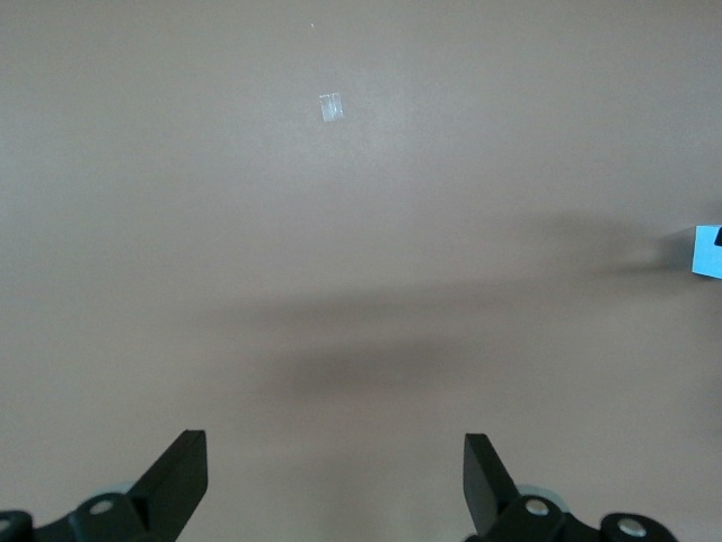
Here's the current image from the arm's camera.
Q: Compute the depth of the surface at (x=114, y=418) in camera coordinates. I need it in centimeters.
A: Looks like 58.9 cm.
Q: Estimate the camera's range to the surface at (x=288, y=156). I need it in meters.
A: About 0.528 m.
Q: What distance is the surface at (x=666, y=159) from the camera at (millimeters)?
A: Depth: 535 mm.
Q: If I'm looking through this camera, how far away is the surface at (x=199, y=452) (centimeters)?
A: I'd estimate 14.6 cm.
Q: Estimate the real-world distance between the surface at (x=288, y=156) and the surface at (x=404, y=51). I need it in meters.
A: Best guess: 0.183 m.
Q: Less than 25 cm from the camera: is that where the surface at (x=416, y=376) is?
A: No.
